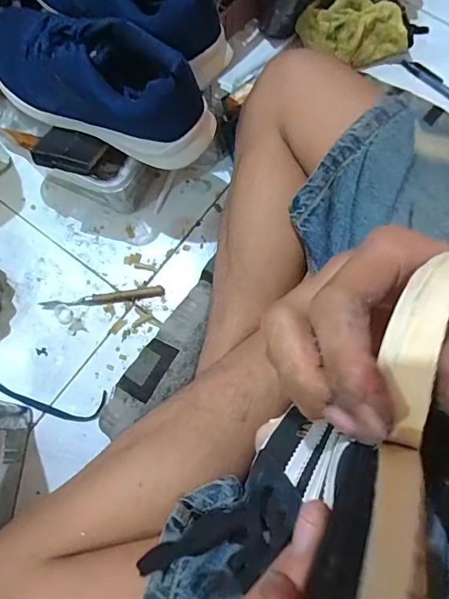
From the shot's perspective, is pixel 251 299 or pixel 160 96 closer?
pixel 160 96

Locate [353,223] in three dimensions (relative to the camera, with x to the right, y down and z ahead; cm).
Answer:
(12.3, -7.3, 42.7)

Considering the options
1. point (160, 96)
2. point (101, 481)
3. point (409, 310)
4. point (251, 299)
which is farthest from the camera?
point (251, 299)

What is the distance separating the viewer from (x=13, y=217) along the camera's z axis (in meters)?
0.59

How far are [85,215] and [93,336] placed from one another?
0.532 ft

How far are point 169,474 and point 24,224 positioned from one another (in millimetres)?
397

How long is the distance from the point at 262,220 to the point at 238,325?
0.11m

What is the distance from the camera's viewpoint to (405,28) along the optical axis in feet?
1.98

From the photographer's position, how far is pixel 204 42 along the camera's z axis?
1.523ft

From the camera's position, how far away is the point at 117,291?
0.56 metres

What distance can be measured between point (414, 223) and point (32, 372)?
456 millimetres

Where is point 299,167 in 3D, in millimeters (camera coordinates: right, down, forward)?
(77, -135, 455)

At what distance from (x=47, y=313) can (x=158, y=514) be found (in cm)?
30.7

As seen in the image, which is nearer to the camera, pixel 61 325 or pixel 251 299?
pixel 251 299

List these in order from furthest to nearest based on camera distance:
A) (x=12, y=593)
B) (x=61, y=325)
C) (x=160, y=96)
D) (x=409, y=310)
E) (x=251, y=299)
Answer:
(x=61, y=325) → (x=251, y=299) → (x=160, y=96) → (x=12, y=593) → (x=409, y=310)

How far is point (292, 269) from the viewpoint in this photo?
45.5 centimetres

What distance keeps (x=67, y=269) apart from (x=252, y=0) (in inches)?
17.91

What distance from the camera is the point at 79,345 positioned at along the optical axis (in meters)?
0.55

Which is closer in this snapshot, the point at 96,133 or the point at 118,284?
the point at 96,133

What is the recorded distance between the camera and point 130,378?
0.49 m

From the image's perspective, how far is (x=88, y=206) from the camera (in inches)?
23.27

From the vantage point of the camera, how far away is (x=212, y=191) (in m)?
0.60

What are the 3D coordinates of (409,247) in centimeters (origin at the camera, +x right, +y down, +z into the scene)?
(7.2, -2.0, 17.3)
